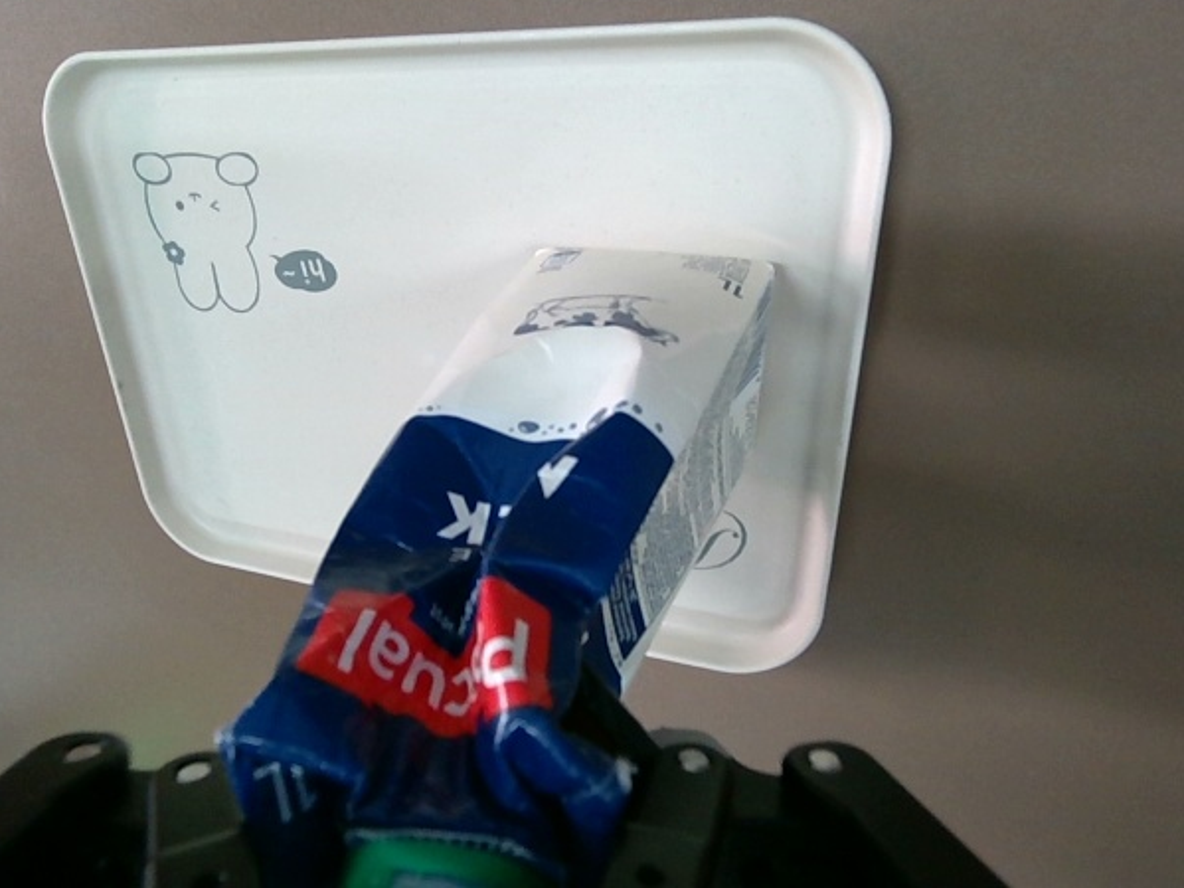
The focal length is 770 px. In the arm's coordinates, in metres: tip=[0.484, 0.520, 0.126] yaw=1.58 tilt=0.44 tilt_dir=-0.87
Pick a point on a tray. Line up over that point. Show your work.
Tray: pixel (299, 216)
Spot straight below the gripper: (644, 450)
Error right in the picture: about -0.134 m
Error up in the picture: about 0.079 m
Picture right, in the arm's axes = (cos(yaw), sin(yaw)) = (cos(1.58), sin(1.58)) = (-0.009, 1.000)
Picture up, in the arm's axes = (-sin(yaw), cos(yaw)) = (-1.000, -0.009)
Move = error right * picture right + error up * picture up = -0.134 * (-0.009, 1.000) + 0.079 * (-1.000, -0.009) = (-0.078, -0.135) m
Target = tip + move = (0.484, 0.520) + (-0.078, -0.135) = (0.406, 0.385) m
Length of the move = sqrt((-0.078)^2 + (-0.135)^2) = 0.156 m
Lined up to begin with (within 0.02 m)? 0.156 >= 0.02, so no
